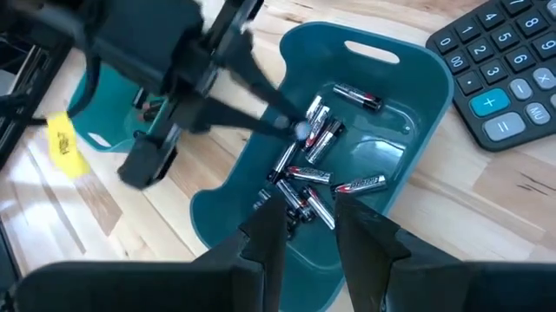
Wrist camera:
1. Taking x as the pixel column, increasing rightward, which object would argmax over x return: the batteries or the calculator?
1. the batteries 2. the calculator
2
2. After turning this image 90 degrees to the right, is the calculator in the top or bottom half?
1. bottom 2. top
1
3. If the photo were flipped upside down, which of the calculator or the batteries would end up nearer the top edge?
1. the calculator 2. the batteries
2
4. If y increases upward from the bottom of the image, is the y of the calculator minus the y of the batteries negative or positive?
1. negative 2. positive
2
